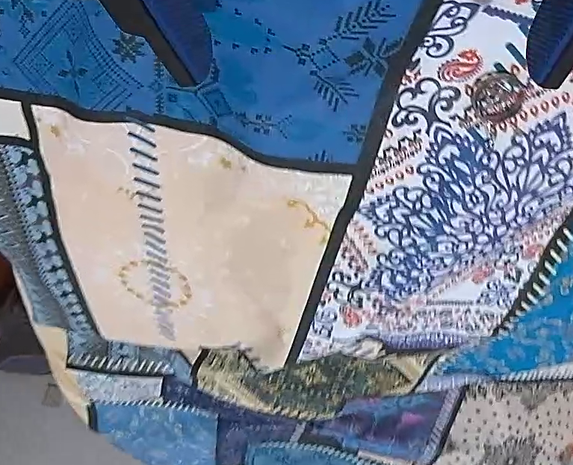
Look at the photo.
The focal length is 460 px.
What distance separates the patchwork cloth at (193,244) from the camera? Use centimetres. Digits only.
27.5

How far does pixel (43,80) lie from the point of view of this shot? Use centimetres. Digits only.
18.5

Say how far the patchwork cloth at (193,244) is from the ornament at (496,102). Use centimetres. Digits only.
18.6

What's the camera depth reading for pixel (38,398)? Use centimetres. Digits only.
147.5

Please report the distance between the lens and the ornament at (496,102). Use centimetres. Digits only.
16.5

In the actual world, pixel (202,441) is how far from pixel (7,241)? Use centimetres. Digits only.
48.6

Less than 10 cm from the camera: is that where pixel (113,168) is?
nope

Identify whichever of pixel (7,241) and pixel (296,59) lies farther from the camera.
pixel (7,241)

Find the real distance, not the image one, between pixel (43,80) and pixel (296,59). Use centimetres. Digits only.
12.3

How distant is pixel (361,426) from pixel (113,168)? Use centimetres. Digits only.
55.2

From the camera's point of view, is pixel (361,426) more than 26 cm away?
yep

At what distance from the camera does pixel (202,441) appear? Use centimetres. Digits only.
65.6

